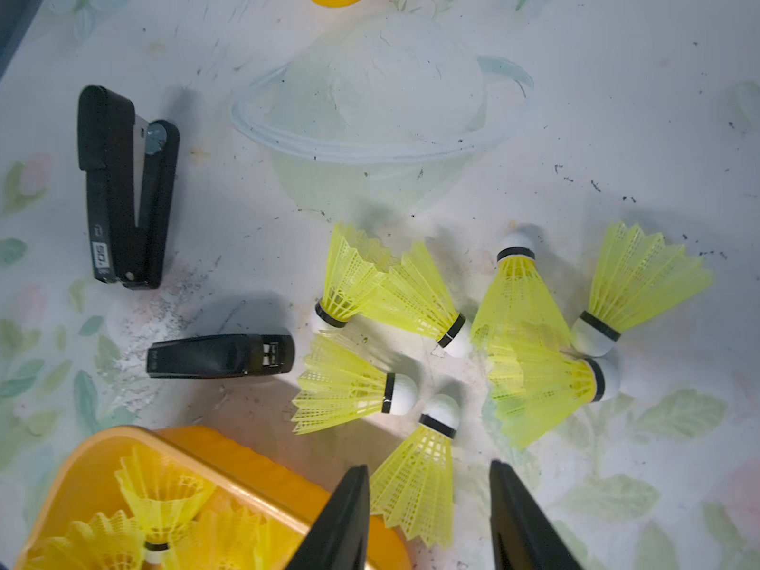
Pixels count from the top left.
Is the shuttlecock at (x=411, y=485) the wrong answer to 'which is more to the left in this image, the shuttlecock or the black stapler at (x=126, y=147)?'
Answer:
yes
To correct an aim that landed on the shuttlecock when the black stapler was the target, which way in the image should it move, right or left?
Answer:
left
